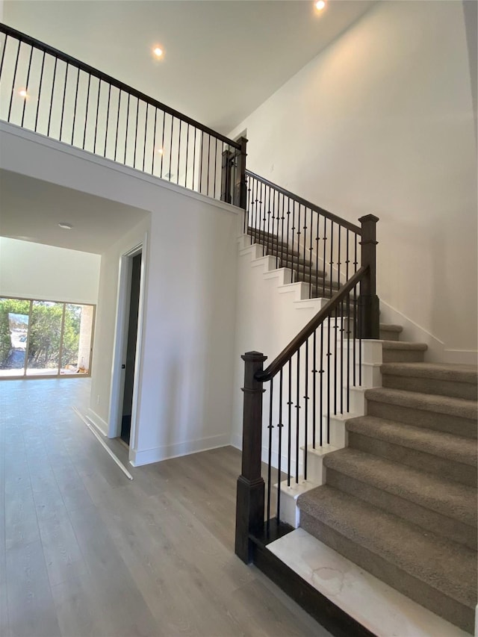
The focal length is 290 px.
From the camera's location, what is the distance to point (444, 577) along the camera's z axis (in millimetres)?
1260

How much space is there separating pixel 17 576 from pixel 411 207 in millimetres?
4578

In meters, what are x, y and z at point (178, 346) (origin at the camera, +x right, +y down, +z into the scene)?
(-0.71, 0.33, 3.41)

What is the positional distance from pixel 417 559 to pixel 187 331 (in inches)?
108

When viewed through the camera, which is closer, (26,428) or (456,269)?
(456,269)

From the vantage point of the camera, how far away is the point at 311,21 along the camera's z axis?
169 inches

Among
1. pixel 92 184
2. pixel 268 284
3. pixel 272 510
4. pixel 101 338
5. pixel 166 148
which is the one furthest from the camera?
pixel 166 148

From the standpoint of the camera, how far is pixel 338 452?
2061 millimetres

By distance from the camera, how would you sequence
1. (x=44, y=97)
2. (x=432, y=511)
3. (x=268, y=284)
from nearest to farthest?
(x=432, y=511) → (x=268, y=284) → (x=44, y=97)

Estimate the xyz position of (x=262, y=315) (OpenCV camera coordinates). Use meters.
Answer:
(0.28, -0.04, 3.52)

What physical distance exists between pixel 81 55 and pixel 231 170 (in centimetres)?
315

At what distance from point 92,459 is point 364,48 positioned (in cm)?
628

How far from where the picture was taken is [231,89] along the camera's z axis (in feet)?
18.2

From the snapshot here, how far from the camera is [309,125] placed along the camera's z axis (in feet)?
15.7

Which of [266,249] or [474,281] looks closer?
[474,281]

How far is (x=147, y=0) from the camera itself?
4.06 m

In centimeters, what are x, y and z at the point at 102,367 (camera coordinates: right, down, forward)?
(-207, 74, 446)

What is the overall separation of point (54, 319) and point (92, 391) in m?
5.82

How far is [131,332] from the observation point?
4.38 meters

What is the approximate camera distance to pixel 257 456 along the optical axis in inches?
73.4

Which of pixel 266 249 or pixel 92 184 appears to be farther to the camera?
pixel 266 249

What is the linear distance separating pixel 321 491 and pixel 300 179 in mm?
4536

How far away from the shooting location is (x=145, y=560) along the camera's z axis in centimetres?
177
